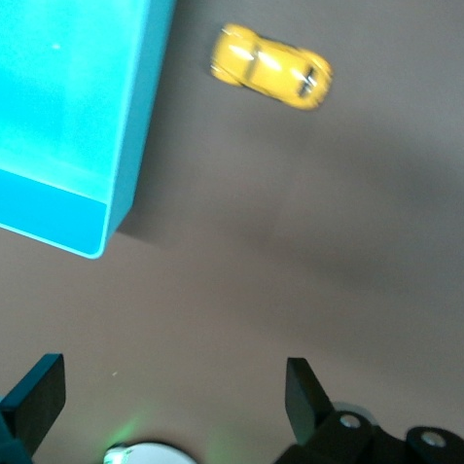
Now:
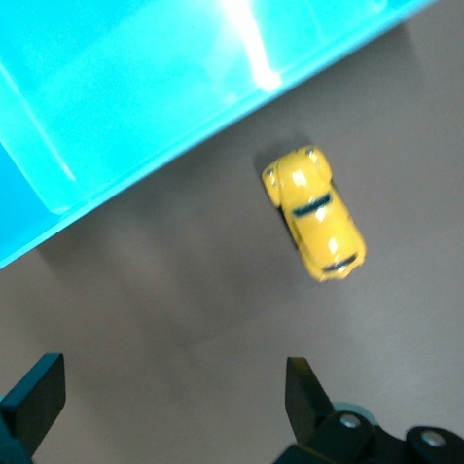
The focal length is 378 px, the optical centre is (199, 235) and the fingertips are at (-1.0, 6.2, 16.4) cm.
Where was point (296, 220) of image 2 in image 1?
[252, 81]
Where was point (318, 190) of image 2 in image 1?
[250, 48]
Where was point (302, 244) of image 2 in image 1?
[272, 93]
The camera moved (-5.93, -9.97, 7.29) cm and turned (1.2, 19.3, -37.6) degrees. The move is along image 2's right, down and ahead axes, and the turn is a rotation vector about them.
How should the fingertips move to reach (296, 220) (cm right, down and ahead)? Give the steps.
In image 1: (252, 81)
Lens distortion: small
With the camera's turn undone = (252, 81) rotated by (-1.2, -19.3, 37.6) degrees = (211, 116)
Disparity in y = 116 - 220 = -104 px
Pixels from centre = 116 - 235 = -119 px
Depth = (focal length · move down - pixels from centre · move ahead) / disparity = (378 · (-9.97) - (-119) · 7.29) / (-104) = (-3768.66 - (-867.51)) / (-104) = -2901.15 / (-104) = 27.9 cm
Right of the camera = (x - centre x) · depth / focal length = (296 - 199) · 27.9 / 378 = 7.2 cm
Down from the camera = (y - centre y) · depth / focal length = (220 - 235) · 27.9 / 378 = -1.1 cm
From the fingertips = (right, down, depth) - fingertips = (7.2, -1.1, 27.9) - (-1.0, 6.2, 16.4) = (8.2, -7.3, 11.5) cm
Between the fingers? no
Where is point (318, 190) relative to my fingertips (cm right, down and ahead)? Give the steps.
In image 1: (250, 48)
Lens distortion: small
With the camera's turn undone = (250, 48) rotated by (-1.2, -19.3, 37.6) degrees = (228, 91)
Disparity in y = 91 - 190 = -99 px
Pixels from centre = 91 - 235 = -144 px
Depth = (focal length · move down - pixels from centre · move ahead) / disparity = (378 · (-9.97) - (-144) · 7.29) / (-99) = (-3768.66 - (-1049.76)) / (-99) = -2718.9 / (-99) = 27.5 cm
Right of the camera = (x - centre x) · depth / focal length = (318 - 199) · 27.5 / 378 = 8.7 cm
Down from the camera = (y - centre y) · depth / focal length = (190 - 235) · 27.5 / 378 = -3.3 cm
From the fingertips = (right, down, depth) - fingertips = (8.7, -3.3, 27.5) - (-1.0, 6.2, 16.4) = (9.7, -9.5, 11.1) cm
Between the fingers? no
